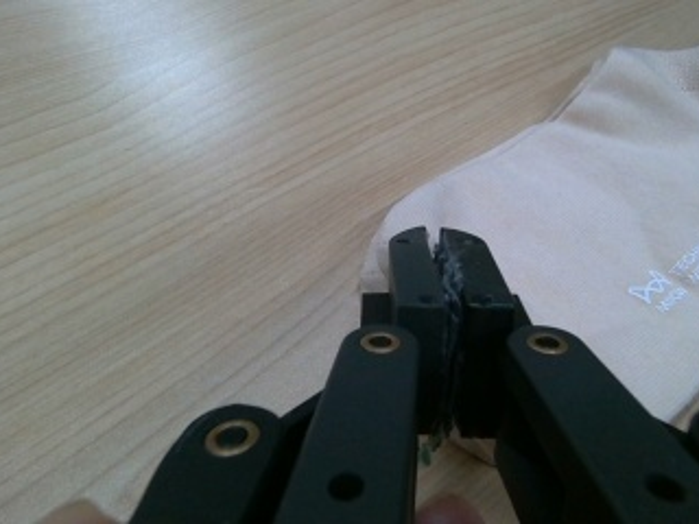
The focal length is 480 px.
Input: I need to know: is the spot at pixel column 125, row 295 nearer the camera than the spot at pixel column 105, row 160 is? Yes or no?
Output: yes
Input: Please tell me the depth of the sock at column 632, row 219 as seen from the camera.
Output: 5.5 inches
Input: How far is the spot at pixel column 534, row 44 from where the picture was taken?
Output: 7.5 inches
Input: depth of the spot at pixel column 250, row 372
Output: 4.7 inches
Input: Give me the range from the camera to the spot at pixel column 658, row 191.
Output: 5.7 inches
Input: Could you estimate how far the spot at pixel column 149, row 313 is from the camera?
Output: 5.0 inches
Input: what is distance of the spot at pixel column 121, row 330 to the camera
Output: 4.9 inches
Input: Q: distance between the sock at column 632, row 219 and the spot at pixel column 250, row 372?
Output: 4.8 inches
